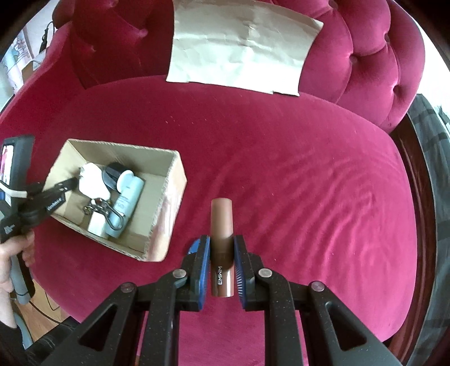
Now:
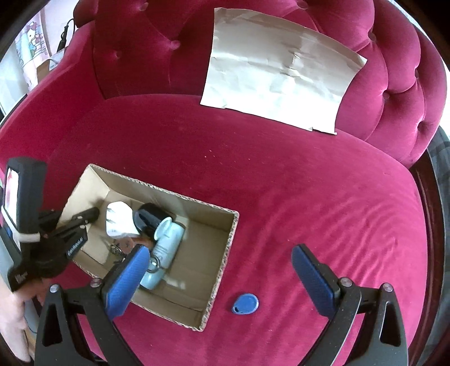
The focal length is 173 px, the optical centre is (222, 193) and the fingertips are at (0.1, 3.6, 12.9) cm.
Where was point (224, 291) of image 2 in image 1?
[180, 236]
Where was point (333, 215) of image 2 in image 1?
[292, 164]
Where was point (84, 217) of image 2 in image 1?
[64, 184]
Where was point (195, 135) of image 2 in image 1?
[159, 105]
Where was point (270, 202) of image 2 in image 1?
[223, 153]
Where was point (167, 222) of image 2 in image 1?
[129, 176]
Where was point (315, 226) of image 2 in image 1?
[272, 174]
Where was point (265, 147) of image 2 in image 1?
[220, 109]
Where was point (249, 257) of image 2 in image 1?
[202, 204]
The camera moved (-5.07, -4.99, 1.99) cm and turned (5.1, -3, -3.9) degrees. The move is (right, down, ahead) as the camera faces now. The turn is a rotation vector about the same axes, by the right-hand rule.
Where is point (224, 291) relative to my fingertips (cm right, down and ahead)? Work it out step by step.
In image 1: (180, 236)
Lens distortion: too large to triangulate
Depth by eye ≈ 19.0 cm
Right of the camera ≈ 0.3 cm
Down from the camera ≈ 12.1 cm
Offset = (right, down, depth) − fingertips = (0.3, 12.1, 19.0) − (0.1, 3.6, 12.9) = (0.2, 8.5, 6.1) cm
Between the fingers? no
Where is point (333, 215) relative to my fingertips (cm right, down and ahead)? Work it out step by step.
In image 1: (292, 164)
Lens distortion: too large to triangulate
Depth by eye ≈ 23.1 cm
Right of the camera ≈ 17.7 cm
Down from the camera ≈ 3.5 cm
Offset = (right, down, depth) − fingertips = (17.7, 3.5, 23.1) − (0.1, 3.6, 12.9) = (17.6, -0.1, 10.2) cm
Between the fingers? no
